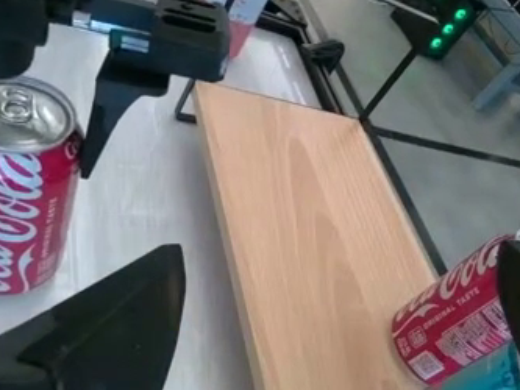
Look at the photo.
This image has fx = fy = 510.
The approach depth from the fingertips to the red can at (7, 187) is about 12 centimeters.
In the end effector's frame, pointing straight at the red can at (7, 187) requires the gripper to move down.
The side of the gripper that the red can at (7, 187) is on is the left.
